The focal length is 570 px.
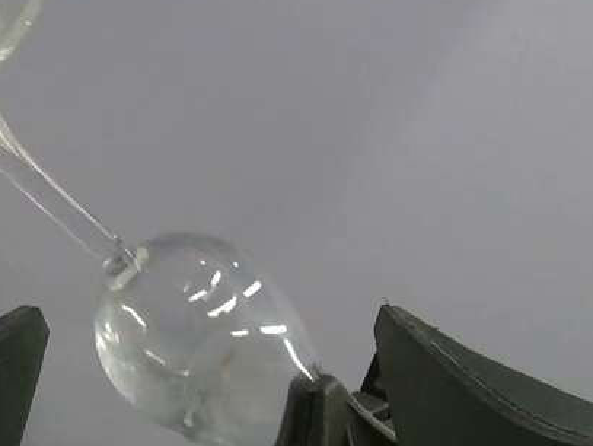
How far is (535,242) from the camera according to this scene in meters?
0.651

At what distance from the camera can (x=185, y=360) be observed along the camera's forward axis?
0.191 metres

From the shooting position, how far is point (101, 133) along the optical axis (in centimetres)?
67.8

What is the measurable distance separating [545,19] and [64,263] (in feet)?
2.001

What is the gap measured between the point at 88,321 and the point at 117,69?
1.022 feet

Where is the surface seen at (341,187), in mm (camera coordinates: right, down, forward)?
(50, -40, 661)

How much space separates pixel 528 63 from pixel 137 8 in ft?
1.451

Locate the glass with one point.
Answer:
(194, 354)

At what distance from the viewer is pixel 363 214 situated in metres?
0.661

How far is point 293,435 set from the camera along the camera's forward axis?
0.214 m

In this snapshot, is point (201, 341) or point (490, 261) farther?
point (490, 261)

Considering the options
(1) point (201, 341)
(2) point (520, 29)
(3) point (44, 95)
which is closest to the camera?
(1) point (201, 341)

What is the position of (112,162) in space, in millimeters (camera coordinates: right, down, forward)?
(-223, -74, 679)

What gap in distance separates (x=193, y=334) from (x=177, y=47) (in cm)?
54.7

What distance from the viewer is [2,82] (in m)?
0.682

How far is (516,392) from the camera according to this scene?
0.299 ft

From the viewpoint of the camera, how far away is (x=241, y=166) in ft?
2.192

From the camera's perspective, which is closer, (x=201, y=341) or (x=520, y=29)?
(x=201, y=341)
